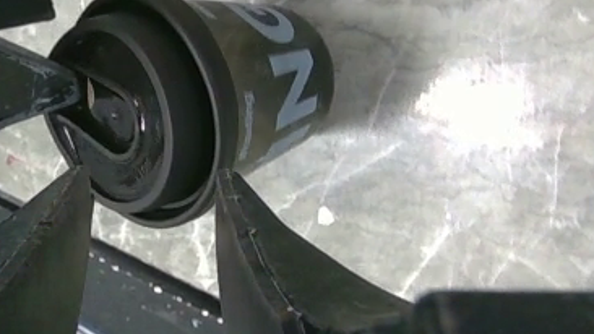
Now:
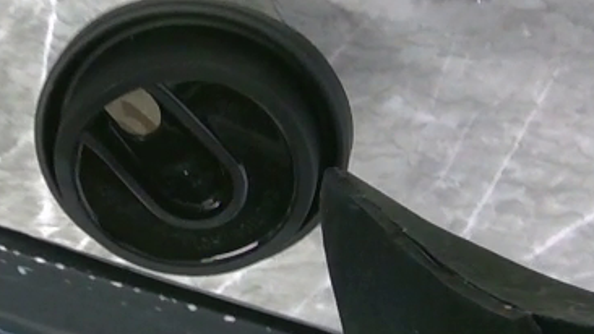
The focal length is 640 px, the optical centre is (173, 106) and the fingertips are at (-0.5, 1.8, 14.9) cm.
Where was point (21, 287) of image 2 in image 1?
out of view
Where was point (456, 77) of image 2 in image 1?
[520, 85]
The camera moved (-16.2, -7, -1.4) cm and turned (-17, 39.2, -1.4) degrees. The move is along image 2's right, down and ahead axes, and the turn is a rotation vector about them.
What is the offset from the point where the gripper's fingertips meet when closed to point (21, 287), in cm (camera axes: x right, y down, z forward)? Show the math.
Match in image 1: out of view, so can't triangulate
Estimated depth ~ 34.1 cm
Right of the camera = (x - centre x) * depth / focal length = (21 - 173) * 34.1 / 640 = -8.1 cm
Down from the camera = (y - centre y) * depth / focal length = (287 - 106) * 34.1 / 640 = 9.6 cm
Offset = (right, down, depth) - fingertips = (-8.1, 9.6, 34.1) - (-0.5, 1.8, 14.9) = (-7.6, 7.8, 19.2) cm
Is that point where the fingertips would close? no
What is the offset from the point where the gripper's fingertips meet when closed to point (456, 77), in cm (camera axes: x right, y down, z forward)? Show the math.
Match in image 1: (520, 85)
Lens distortion: small
Without the rotation = (520, 85) rotated by (17, -39.2, 1.4) degrees = (56, -104)
Disparity in x = 56 - 456 = -400 px
Pixels from centre = 56 - 173 = -117 px
Depth = (focal length * move right - pixels from centre * move ahead) / disparity = (640 * (-16.2) - (-117) * (-1.4)) / (-400) = (-10368 - 163.8) / (-400) = -10531.8 / (-400) = 26.3 cm
Right of the camera = (x - centre x) * depth / focal length = (456 - 173) * 26.3 / 640 = 11.6 cm
Down from the camera = (y - centre y) * depth / focal length = (77 - 106) * 26.3 / 640 = -1.2 cm
Offset = (right, down, depth) - fingertips = (11.6, -1.2, 26.3) - (-0.5, 1.8, 14.9) = (12.1, -3.0, 11.4) cm
Is that point where the fingertips would close? no
